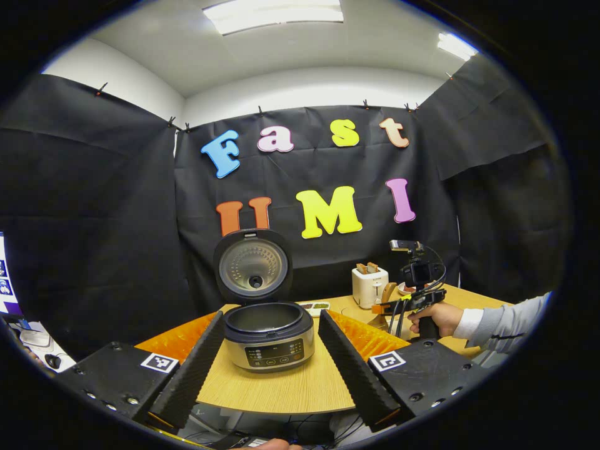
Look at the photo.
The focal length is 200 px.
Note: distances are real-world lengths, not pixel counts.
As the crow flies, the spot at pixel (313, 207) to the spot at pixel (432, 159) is 94.7 centimeters.
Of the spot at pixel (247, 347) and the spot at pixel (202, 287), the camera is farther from the spot at pixel (202, 287).
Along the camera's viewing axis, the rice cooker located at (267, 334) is 35.6 centimeters out.
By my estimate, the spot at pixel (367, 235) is 107.8 centimeters from the camera.
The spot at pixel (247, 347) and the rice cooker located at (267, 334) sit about 5.3 centimeters from each other.
